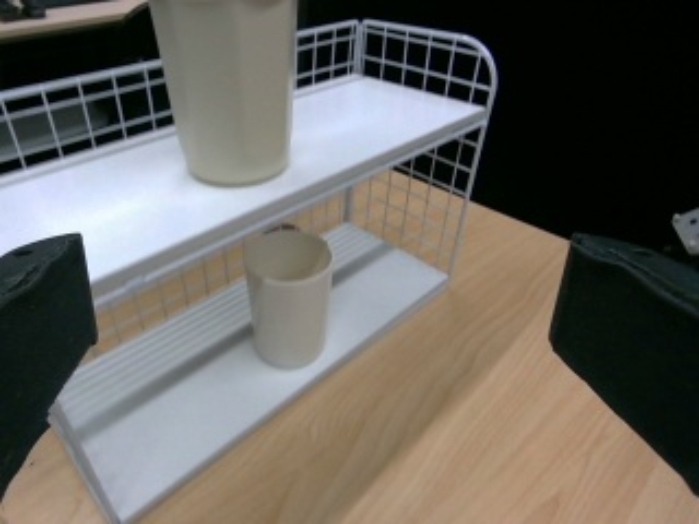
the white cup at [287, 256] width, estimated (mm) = 63
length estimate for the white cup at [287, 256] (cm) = 12
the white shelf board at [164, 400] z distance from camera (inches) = 16
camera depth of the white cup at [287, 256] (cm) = 40
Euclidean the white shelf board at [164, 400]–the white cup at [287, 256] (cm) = 16
